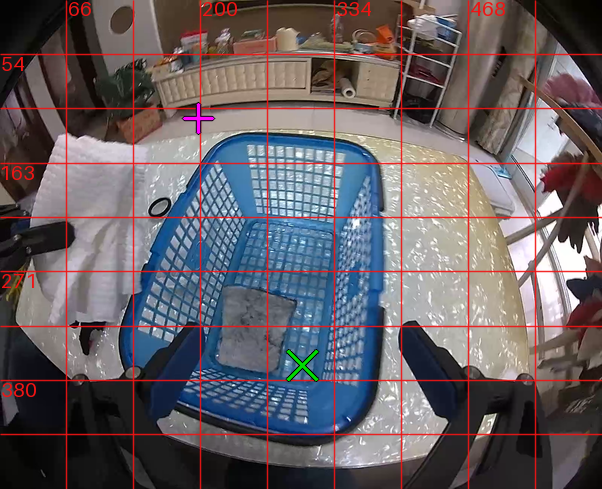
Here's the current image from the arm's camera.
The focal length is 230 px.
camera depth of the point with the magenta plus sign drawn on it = 132 cm
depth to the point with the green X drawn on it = 24 cm
